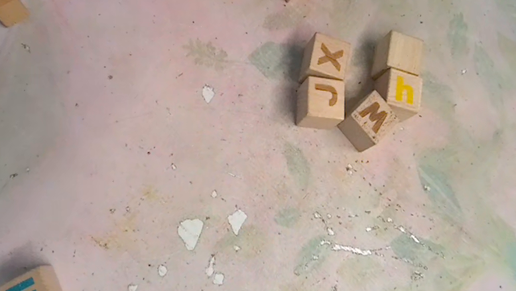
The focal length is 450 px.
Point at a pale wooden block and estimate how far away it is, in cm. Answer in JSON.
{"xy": [320, 96], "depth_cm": 33.4}
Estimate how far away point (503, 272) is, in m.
0.370
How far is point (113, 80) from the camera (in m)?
0.331
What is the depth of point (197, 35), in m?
0.352
